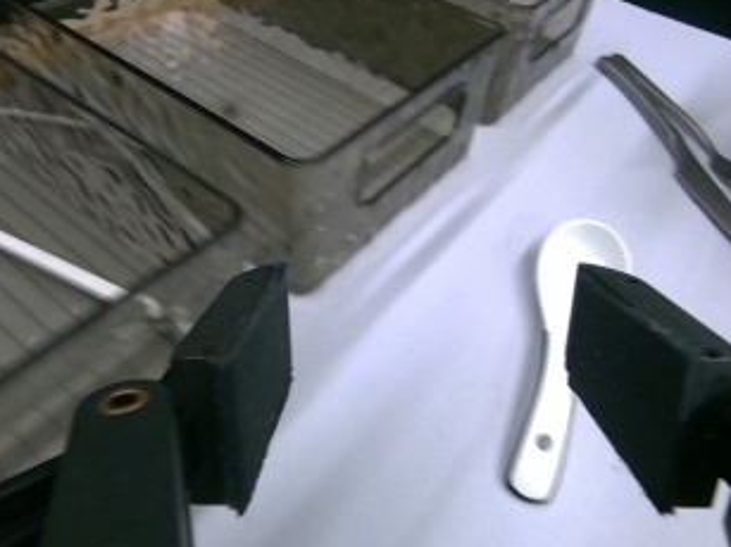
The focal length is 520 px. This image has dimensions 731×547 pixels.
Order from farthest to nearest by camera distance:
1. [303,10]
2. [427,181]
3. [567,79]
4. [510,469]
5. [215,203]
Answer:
1. [567,79]
2. [303,10]
3. [427,181]
4. [510,469]
5. [215,203]

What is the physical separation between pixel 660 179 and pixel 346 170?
0.222 metres

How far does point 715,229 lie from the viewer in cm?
28.8

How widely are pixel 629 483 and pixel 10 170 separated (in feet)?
1.047

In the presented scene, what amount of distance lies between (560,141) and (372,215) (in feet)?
0.523

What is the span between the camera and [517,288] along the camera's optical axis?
24.9cm

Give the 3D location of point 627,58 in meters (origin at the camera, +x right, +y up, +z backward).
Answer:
(0.210, 0.173, -0.402)

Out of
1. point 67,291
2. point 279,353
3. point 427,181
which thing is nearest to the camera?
point 279,353

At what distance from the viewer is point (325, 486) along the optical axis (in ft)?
0.608

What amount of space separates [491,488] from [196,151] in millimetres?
173

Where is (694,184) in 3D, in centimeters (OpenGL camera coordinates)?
(20.2, 5.5, -30.8)

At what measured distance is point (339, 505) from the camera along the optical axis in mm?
182

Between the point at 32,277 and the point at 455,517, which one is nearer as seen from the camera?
the point at 455,517

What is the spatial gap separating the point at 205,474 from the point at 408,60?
0.921 ft

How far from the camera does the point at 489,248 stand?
0.264 metres

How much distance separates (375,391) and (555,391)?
7.2 cm

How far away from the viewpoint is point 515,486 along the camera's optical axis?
0.187 metres

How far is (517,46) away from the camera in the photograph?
294mm

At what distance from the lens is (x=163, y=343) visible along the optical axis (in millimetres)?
161

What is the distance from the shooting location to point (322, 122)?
317 mm

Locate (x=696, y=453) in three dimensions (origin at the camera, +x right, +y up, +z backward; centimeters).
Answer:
(4.6, -2.5, -6.9)

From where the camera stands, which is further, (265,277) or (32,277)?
(32,277)

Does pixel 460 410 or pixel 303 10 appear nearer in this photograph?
pixel 460 410
